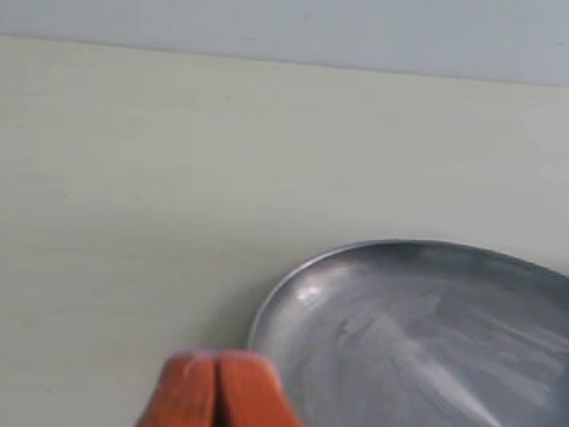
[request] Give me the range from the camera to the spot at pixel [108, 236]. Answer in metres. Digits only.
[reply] 0.440
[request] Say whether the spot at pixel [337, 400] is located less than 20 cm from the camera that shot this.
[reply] No.
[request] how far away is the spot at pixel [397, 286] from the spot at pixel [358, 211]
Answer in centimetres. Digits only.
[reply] 8.1
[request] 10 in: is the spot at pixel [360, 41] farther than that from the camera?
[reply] Yes.
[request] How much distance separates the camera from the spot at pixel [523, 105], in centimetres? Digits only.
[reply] 71.7
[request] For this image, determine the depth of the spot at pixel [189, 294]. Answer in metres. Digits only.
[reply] 0.413
